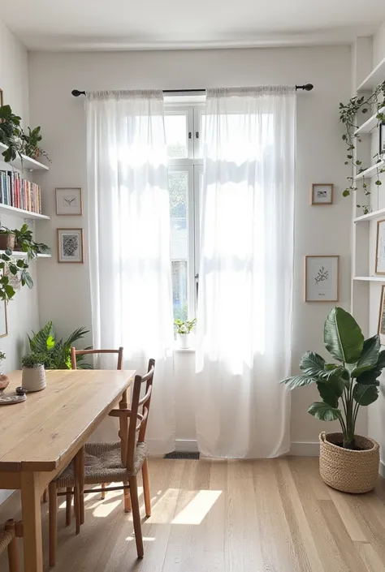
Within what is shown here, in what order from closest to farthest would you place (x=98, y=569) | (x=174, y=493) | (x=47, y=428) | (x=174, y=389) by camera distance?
(x=47, y=428)
(x=98, y=569)
(x=174, y=493)
(x=174, y=389)

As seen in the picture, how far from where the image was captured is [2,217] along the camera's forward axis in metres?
2.92

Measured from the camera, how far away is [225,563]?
2182 mm

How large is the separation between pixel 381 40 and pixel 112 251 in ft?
7.74

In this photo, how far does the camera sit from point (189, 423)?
11.6 feet

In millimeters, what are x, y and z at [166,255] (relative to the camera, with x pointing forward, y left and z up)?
(3338, 188, 227)

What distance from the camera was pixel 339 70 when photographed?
3.33 meters

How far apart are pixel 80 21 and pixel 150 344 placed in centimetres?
226

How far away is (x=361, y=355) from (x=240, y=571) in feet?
4.67

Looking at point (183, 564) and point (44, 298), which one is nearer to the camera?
point (183, 564)

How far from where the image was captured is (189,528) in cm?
248

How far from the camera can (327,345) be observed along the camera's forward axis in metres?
2.94

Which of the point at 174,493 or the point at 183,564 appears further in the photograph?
the point at 174,493

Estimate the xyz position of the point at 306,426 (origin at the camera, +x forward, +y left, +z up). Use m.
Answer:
(3.46, -0.87, -1.07)

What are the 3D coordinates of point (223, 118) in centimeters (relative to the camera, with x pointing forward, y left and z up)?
(329, -23, 122)

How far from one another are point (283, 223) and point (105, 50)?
1841 mm

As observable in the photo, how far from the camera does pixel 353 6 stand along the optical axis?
2844 millimetres

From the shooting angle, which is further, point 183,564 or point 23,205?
point 23,205

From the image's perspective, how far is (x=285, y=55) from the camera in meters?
3.34

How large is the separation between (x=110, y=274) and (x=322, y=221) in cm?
164

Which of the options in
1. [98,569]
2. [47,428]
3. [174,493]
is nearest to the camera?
[47,428]

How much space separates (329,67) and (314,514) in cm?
302

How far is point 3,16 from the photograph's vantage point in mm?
2930
